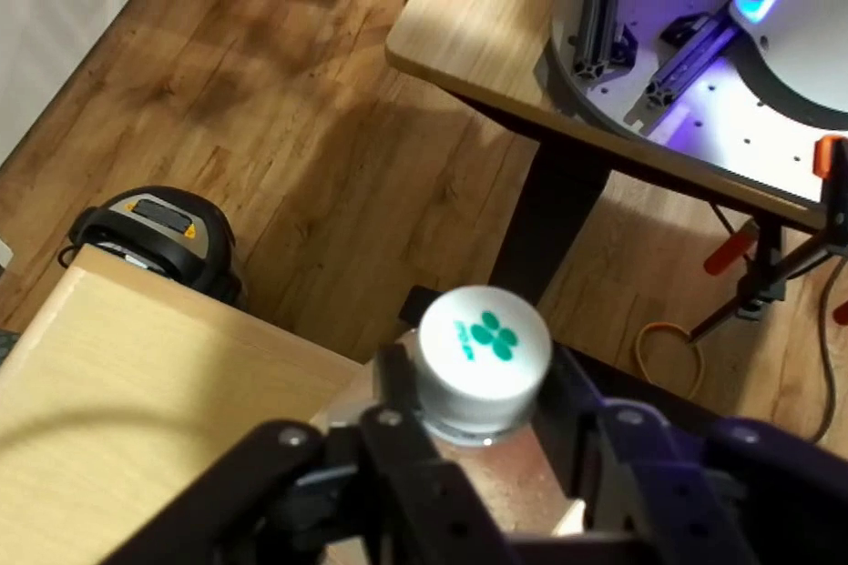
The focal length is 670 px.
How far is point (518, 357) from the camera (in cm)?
15.2
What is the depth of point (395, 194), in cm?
147.7
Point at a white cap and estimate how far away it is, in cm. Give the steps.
Pixel: (482, 337)
Opposite edges: (483, 287), (483, 444)
Apparent span = 444 - 287 = 157 px
Physical span: about 3.8 cm
Depth = focal length * physical span / apparent span = 670 * 3.8 / 157 = 16.2 cm
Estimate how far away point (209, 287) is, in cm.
115.0
